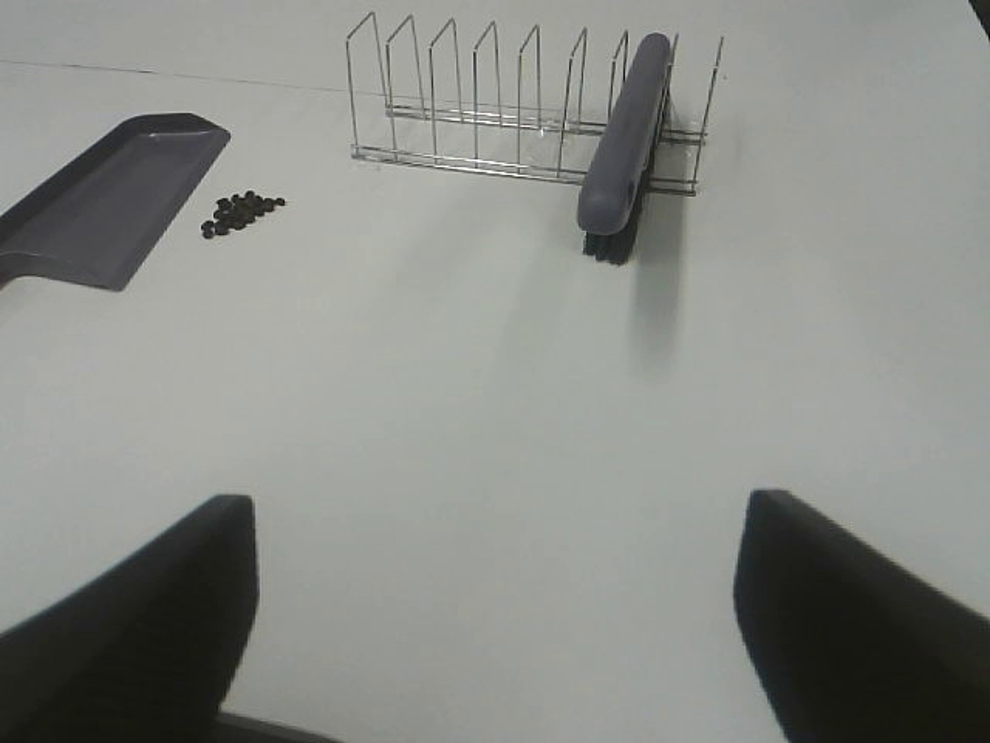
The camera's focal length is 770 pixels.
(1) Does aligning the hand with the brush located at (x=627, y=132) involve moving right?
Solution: yes
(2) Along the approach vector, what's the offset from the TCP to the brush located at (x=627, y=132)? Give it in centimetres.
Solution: 40.7
